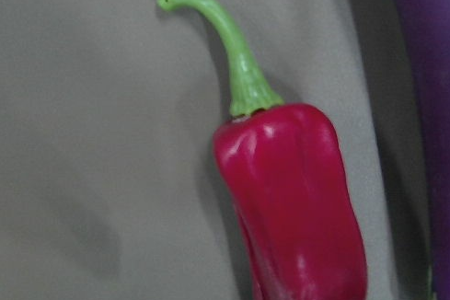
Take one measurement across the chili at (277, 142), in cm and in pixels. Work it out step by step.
Real size ≈ 4.0 cm
Opposite edges: (216, 163), (331, 125)
Apparent size = √((331 − 216)² + (163 − 125)²) = 121 px
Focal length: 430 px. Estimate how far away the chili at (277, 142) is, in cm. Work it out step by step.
Distance = focal length × real size ÷ apparent size = 430 × 4.0 ÷ 121 = 14.2 cm
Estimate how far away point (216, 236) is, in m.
0.169
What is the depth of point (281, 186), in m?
0.136
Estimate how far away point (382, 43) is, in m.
0.156
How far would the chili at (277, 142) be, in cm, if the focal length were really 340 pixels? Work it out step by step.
Distance = focal length × real size ÷ apparent size = 340 × 4.0 ÷ 121 = 11.2 cm
